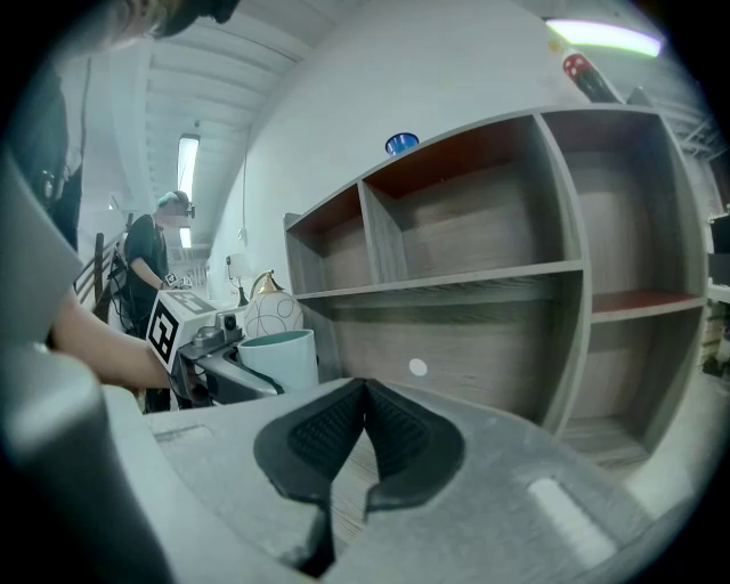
What's the range from the camera to the spot at pixel (456, 170)? Answer in a sentence. Answer: The camera is 0.277 meters from the spot at pixel (456, 170).
whether the cup at (278, 356) is farther from the viewer than the spot at pixel (341, 340)
Yes or no? Answer: no
which one is more distant the spot at pixel (288, 179) or the spot at pixel (395, 398)
Tell me briefly. Answer: The spot at pixel (288, 179), I'd say.
